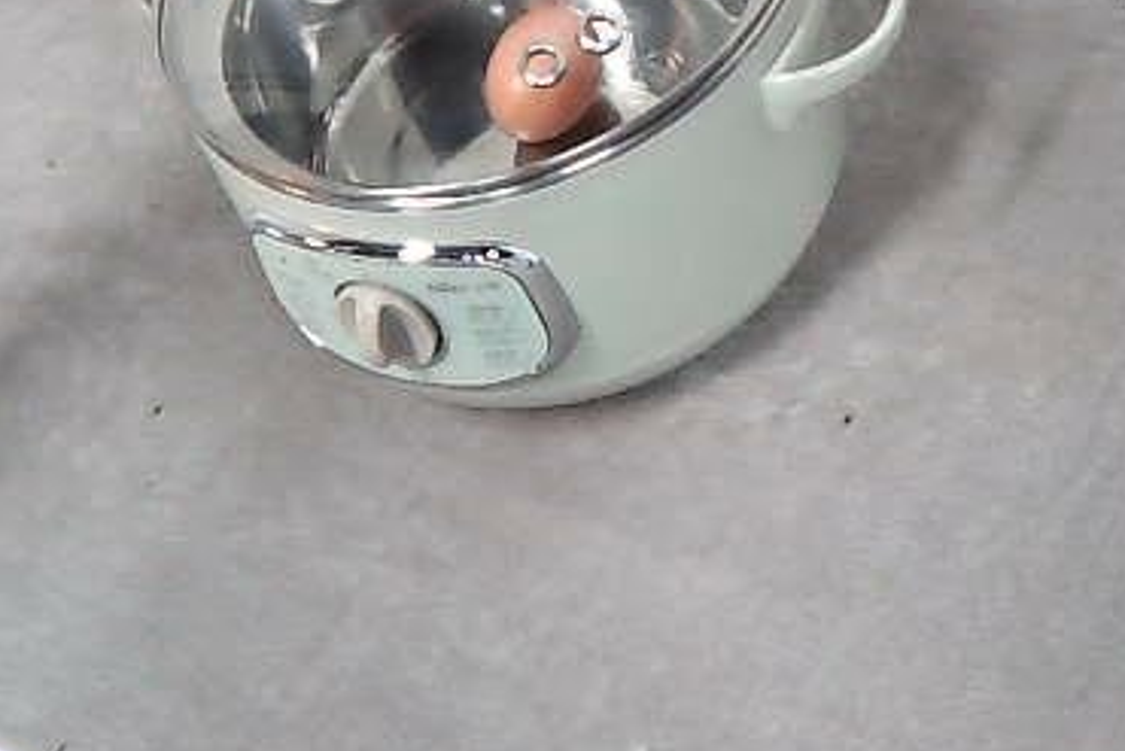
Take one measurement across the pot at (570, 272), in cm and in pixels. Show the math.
True size ≈ 22.9 cm
Opposite edges: (186, 112), (840, 112)
Size in pixels = 840 − 186 = 654 px
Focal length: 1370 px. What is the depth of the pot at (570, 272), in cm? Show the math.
Distance from the camera = focal length × true size / size in pixels = 1370 × 22.9 / 654 = 48.0 cm
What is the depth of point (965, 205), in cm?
56.0
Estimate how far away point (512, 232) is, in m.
0.442
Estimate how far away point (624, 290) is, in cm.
47.3
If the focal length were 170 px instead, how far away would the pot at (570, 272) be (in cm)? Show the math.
Distance from the camera = focal length × true size / size in pixels = 170 × 22.9 / 654 = 6.0 cm
